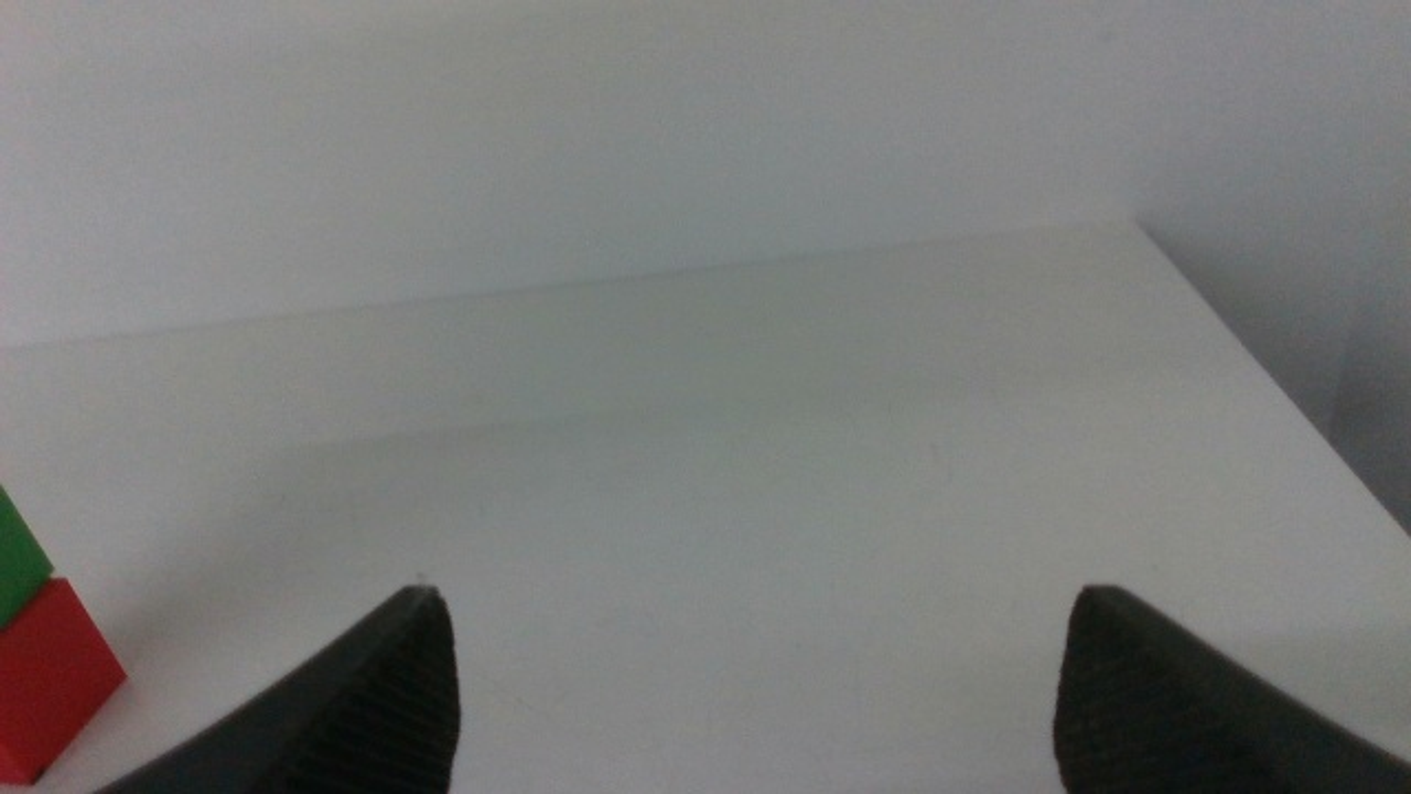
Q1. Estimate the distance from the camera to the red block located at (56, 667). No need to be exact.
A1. 35 centimetres

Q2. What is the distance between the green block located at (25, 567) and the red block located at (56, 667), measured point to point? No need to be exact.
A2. 4 centimetres

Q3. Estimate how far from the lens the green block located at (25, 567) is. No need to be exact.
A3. 34 centimetres

